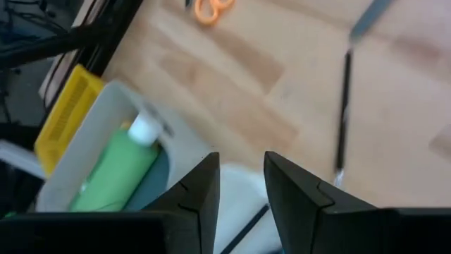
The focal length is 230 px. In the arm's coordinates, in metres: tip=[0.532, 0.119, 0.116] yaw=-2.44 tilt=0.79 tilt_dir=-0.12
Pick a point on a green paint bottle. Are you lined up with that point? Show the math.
Green paint bottle: at (116, 169)
Spot straight below the gripper: (310, 168)
Offset right in the image ~ -0.153 m
Offset up in the image ~ -0.003 m
Image right, in the arm's axes = (cos(yaw), sin(yaw)) = (cos(-2.44), sin(-2.44)) = (-0.764, -0.645)
Image up, in the arm's axes = (-sin(yaw), cos(yaw)) = (0.645, -0.764)
Move = offset right * image right + offset up * image up = -0.153 * (-0.764, -0.645) + (-0.003) * (0.645, -0.764) = (0.115, 0.101) m
New position = tip + move = (0.532, 0.119) + (0.115, 0.101) = (0.647, 0.220) m
Distance to move = sqrt(0.115**2 + 0.101**2) = 0.153 m
Lined up (within 0.02 m)? 0.153 >= 0.02, so no
